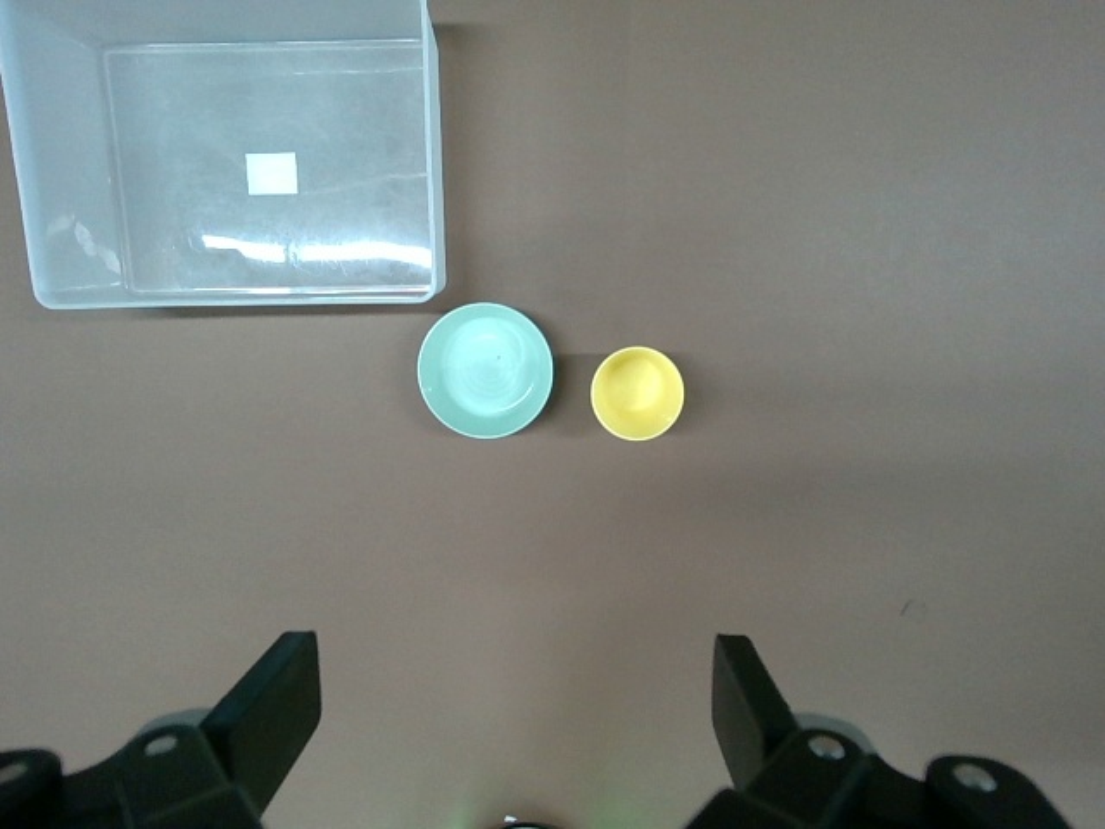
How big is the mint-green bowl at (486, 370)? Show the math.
Real size ≈ 12.4 cm
Opposite edges: (416, 371), (553, 371)
Apparent size = 553 − 416 = 137 px
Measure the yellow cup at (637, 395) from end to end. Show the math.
Real size ≈ 8.0 cm
Opposite edges: (637, 346), (637, 441)
Apparent size = 441 − 346 = 95 px
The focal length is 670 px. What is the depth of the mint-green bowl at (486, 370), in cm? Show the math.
Distance from the camera = focal length × real size ÷ apparent size = 670 × 12.4 ÷ 137 = 60.6 cm
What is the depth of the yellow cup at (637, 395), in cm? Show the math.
Distance from the camera = focal length × real size ÷ apparent size = 670 × 8.0 ÷ 95 = 56.4 cm
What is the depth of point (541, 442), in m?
0.644
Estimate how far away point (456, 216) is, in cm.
60.9
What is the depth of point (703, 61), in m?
0.585
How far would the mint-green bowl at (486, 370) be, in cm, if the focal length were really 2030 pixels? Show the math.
Distance from the camera = focal length × real size ÷ apparent size = 2030 × 12.4 ÷ 137 = 183.7 cm
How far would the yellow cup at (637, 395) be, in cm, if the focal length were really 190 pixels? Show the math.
Distance from the camera = focal length × real size ÷ apparent size = 190 × 8.0 ÷ 95 = 16.0 cm
